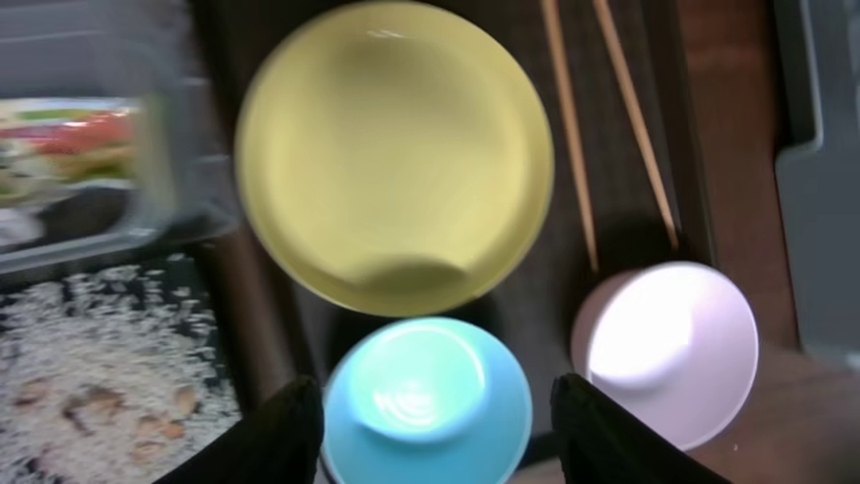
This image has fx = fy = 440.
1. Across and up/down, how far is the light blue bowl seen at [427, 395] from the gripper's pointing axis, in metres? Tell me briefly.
You'd move 0.003 metres left and 0.146 metres down.
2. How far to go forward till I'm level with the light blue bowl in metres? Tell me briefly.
0.144 metres from the fingertips.
